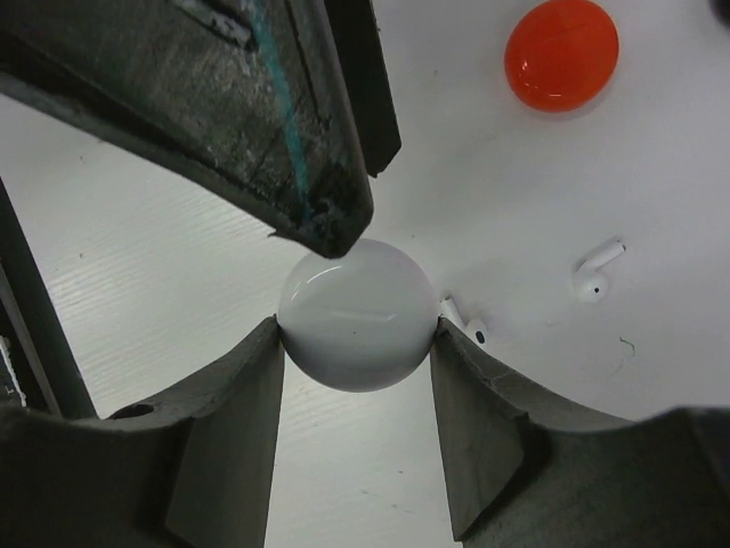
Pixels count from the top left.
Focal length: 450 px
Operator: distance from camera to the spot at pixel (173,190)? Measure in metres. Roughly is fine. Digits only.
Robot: 0.26
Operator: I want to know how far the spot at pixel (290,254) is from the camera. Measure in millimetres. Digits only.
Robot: 248
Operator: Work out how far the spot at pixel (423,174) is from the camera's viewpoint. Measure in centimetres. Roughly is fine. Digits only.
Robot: 23
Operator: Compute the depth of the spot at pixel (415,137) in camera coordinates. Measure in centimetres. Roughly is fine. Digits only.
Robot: 23
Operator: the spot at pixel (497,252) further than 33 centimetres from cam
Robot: No.
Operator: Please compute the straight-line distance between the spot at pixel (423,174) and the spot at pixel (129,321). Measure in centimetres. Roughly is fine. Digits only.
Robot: 20
